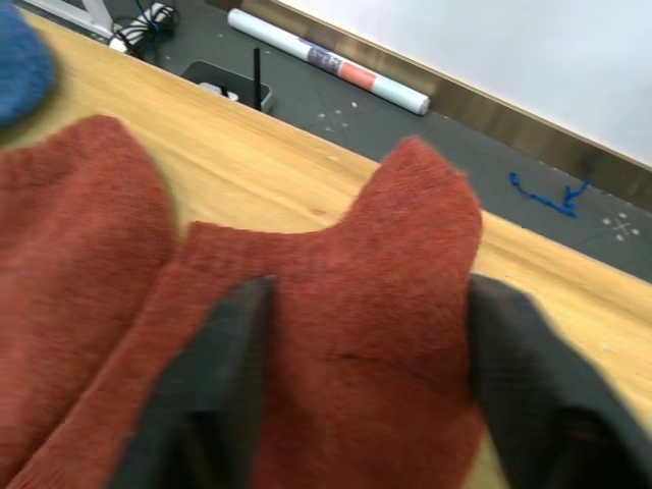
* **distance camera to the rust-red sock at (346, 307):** 8.9 cm
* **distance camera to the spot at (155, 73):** 14.1 cm
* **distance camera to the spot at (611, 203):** 84.2 cm
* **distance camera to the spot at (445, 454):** 8.4 cm
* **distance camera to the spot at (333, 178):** 12.4 cm
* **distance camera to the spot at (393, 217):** 9.7 cm
